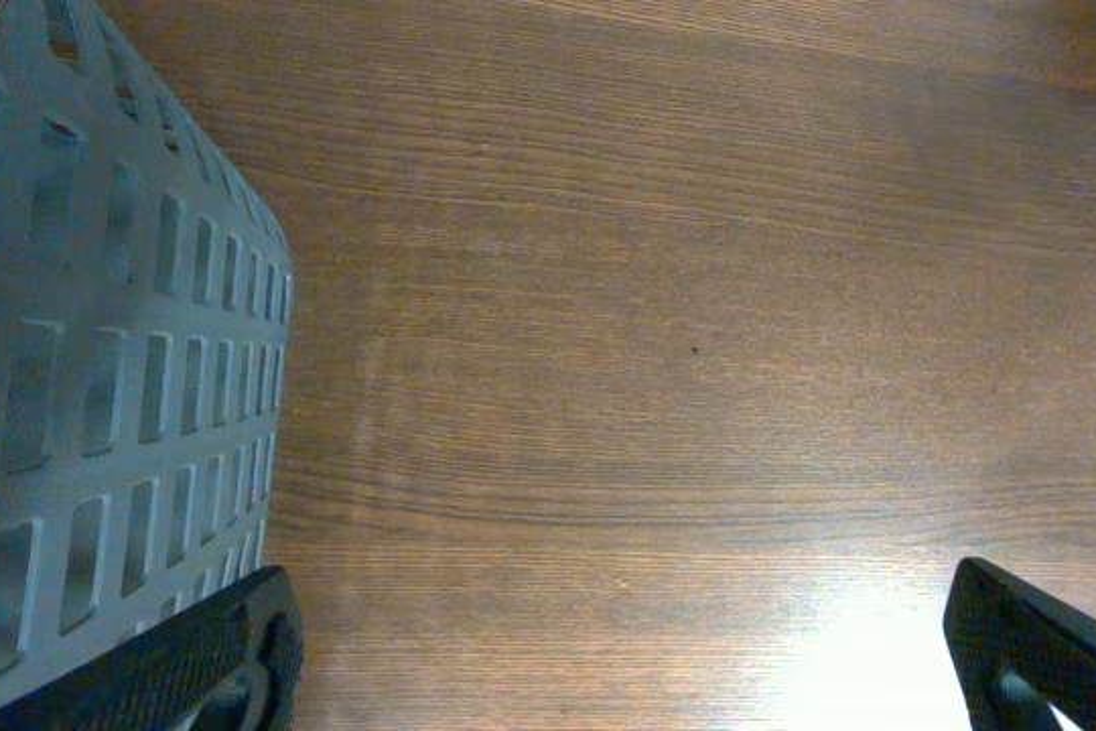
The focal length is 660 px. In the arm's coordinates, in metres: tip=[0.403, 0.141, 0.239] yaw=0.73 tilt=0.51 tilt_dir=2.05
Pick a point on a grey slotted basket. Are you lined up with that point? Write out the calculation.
Grey slotted basket: at (134, 262)
Going straight down, the gripper lands at: (559, 451)
Error right in the image ≈ -0.104 m
Error up in the image ≈ 0.058 m
Image right, in the arm's axes = (cos(yaw), sin(yaw)) = (cos(0.73), sin(0.73)) = (0.745, 0.667)
Image up, in the arm's axes = (-sin(yaw), cos(yaw)) = (-0.667, 0.745)
Move = error right · image right + error up · image up = -0.104 · (0.745, 0.667) + 0.058 · (-0.667, 0.745) = (-0.116, -0.026) m
New position = tip + move = (0.403, 0.141) + (-0.116, -0.026) = (0.287, 0.115) m
Length of the move = √((-0.116)² + (-0.026)²) = 0.119 m
Lined up (within 0.02 m)? 0.119 ≥ 0.02, so no
